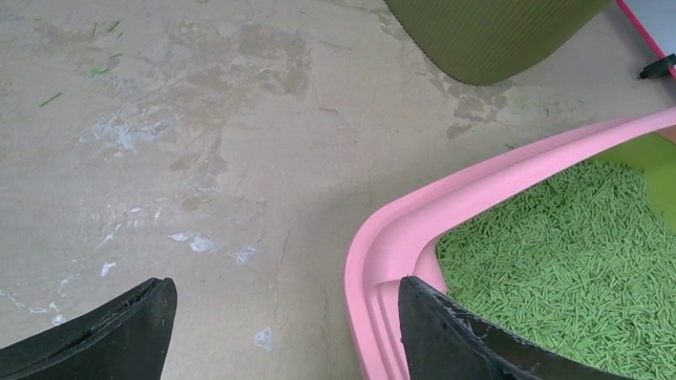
What's the camera's distance to the ribbed olive bin at (489, 9)?
(A) 39.1 centimeters (B) 21.5 centimeters
=> A
Relative to the gripper, is the ribbed olive bin at (489, 9) on the left?
(A) No (B) Yes
=> A
